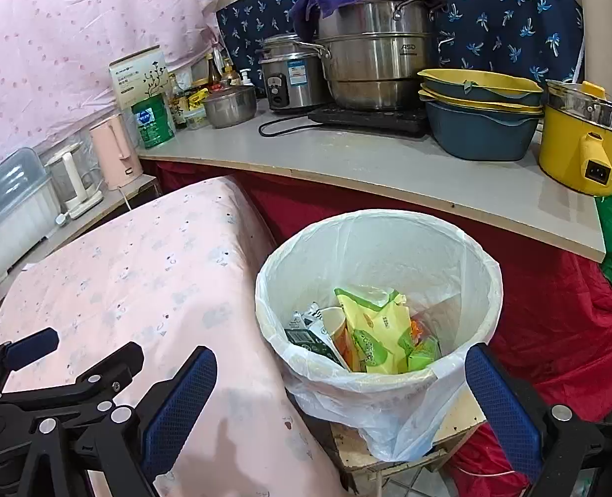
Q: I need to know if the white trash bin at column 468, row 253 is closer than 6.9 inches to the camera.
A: No
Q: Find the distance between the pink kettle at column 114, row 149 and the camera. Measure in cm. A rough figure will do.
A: 83
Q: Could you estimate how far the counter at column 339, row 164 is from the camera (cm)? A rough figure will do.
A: 50
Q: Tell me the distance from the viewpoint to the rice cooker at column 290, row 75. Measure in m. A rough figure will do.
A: 0.77
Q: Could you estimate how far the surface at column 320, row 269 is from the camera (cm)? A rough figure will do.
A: 41
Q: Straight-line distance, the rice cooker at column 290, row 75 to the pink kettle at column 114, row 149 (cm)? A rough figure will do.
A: 61
